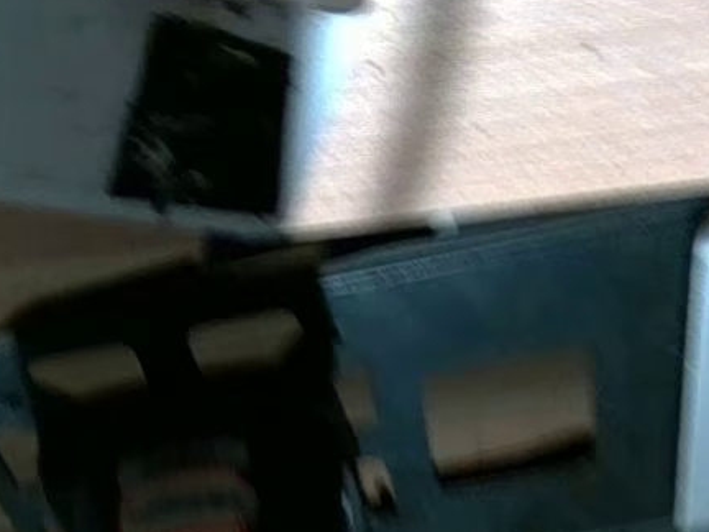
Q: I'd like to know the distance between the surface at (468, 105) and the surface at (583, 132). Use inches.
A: 1 in
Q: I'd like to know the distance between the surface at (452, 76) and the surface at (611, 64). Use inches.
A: 1 in
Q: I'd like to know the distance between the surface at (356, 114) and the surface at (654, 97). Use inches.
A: 2 in
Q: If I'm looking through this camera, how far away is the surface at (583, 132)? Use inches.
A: 8 in
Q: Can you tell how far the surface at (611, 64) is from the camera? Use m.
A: 0.20 m
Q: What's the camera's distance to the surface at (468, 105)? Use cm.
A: 21 cm
